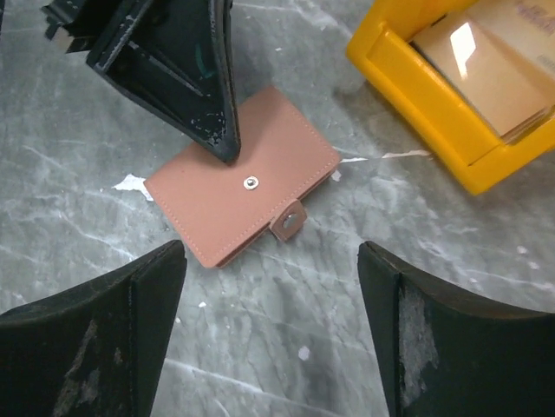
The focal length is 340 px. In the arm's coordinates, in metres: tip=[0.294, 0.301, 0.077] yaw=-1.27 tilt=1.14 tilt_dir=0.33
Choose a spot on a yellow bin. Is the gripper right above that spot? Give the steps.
Yellow bin: pixel (480, 160)
Spot straight below the gripper: (287, 259)
Gap right in the image: about 0.106 m
Gap up in the image: about 0.047 m
Image right, in the arm's axes = (cos(yaw), sin(yaw)) = (cos(-1.27), sin(-1.27)) = (0.296, -0.955)
Image up, in the arm's axes = (-sin(yaw), cos(yaw)) = (0.955, 0.296)
Move = gap right * image right + gap up * image up = 0.106 * (0.296, -0.955) + 0.047 * (0.955, 0.296) = (0.076, -0.087) m
Target = tip + move = (0.294, 0.301) + (0.076, -0.087) = (0.370, 0.214) m
Distance to move = sqrt(0.076^2 + (-0.087)^2) = 0.116 m
Lined up (within 0.02 m)? 0.116 >= 0.02, so no
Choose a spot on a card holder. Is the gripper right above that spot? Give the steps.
Card holder: pixel (220, 206)
Spot straight below the gripper: (287, 259)
Gap right in the image: about -0.038 m
Gap up in the image: about 0.030 m
Image right, in the arm's axes = (cos(yaw), sin(yaw)) = (cos(-1.27), sin(-1.27)) = (0.296, -0.955)
Image up, in the arm's axes = (-sin(yaw), cos(yaw)) = (0.955, 0.296)
Move = gap right * image right + gap up * image up = -0.038 * (0.296, -0.955) + 0.030 * (0.955, 0.296) = (0.017, 0.045) m
Target = tip + move = (0.294, 0.301) + (0.017, 0.045) = (0.311, 0.346) m
Distance to move = sqrt(0.017^2 + 0.045^2) = 0.048 m
Lined up (within 0.02 m)? 0.048 >= 0.02, so no
